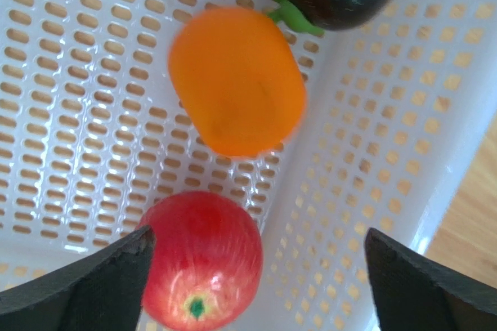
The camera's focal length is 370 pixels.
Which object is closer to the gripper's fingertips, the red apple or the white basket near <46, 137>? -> red apple
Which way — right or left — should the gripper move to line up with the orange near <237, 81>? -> left
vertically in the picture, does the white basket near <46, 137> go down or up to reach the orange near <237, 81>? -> up
